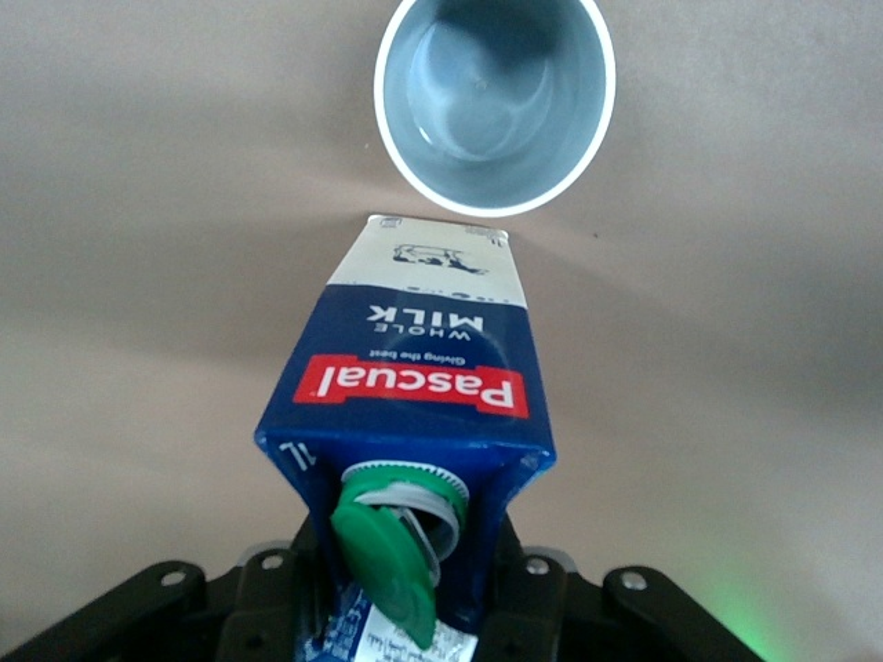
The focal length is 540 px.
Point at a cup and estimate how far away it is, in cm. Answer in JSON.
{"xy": [494, 90], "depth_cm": 26.0}
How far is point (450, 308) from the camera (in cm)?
17.2
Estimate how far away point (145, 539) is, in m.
0.409
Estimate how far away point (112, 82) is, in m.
0.265
